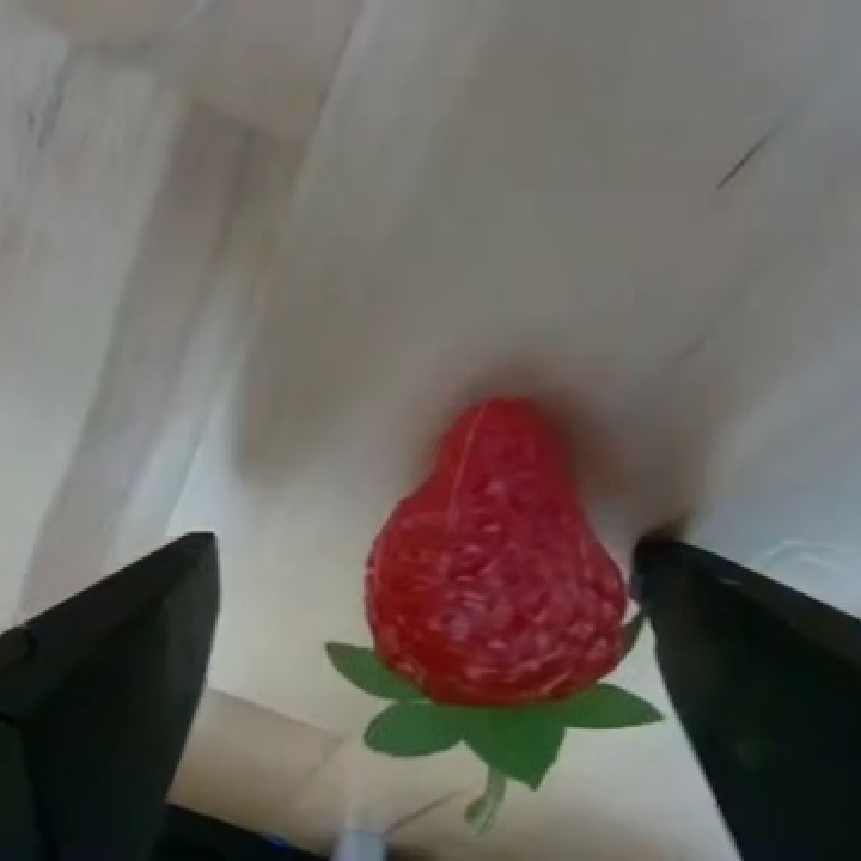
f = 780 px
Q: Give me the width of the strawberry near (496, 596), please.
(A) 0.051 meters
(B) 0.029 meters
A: (B) 0.029 meters
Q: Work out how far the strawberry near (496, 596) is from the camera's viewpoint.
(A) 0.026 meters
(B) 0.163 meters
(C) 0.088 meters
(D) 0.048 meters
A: (C) 0.088 meters
